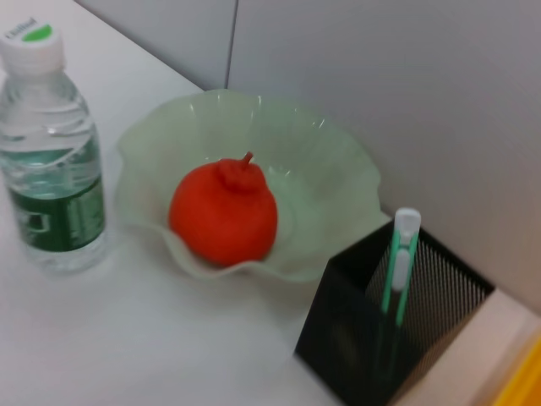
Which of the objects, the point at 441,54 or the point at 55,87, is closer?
the point at 55,87

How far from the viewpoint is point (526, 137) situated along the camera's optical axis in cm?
37.2

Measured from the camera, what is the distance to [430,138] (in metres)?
0.42

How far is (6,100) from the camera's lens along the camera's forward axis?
0.28 m

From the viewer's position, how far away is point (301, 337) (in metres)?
0.34

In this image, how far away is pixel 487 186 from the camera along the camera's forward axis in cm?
41.1

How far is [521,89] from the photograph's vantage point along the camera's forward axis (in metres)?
0.36

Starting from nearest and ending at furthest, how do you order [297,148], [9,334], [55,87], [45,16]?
[55,87]
[9,334]
[297,148]
[45,16]

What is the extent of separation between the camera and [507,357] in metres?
0.40

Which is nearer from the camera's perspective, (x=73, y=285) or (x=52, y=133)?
(x=52, y=133)

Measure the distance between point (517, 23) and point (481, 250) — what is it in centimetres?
19.1

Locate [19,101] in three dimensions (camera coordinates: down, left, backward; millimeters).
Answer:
(-56, 139, -280)

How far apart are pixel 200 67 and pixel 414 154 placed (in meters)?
0.26

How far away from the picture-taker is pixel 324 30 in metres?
0.44

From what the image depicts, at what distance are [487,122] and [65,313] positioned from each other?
333 millimetres

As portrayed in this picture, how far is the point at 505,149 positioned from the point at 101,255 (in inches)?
12.35

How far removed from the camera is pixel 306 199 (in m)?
0.47

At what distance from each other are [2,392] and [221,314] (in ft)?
0.48

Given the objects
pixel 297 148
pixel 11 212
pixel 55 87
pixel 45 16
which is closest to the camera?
pixel 55 87

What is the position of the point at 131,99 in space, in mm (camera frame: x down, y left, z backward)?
(-109, 150, -533)

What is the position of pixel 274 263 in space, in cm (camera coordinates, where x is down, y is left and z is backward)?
(4.8, 0.2, -41.2)

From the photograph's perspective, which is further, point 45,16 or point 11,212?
point 45,16

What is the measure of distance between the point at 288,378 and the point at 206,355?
5.8 cm
